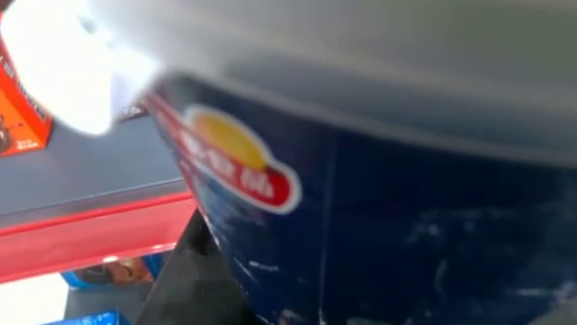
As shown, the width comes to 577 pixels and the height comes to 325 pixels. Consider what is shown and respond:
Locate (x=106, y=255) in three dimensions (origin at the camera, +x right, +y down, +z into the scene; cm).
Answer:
(-11.7, 6.0, 28.9)

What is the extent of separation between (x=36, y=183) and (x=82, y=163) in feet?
0.10

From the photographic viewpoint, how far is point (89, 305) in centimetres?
62.4

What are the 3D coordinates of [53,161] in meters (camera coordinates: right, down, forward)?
(-0.158, -0.001, 0.303)

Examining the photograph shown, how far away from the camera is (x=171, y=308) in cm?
7.2

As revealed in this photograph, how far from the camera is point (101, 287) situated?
0.64 metres

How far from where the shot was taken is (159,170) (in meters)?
0.29

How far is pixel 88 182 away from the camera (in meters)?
0.29

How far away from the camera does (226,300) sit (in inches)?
2.90

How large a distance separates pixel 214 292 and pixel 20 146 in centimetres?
28.7

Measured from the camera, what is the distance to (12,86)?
0.28 metres

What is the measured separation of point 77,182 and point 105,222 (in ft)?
0.11

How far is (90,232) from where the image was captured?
0.925 ft

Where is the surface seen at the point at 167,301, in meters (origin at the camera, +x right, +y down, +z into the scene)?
(-0.020, 0.023, 0.074)

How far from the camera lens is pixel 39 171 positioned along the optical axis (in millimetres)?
298
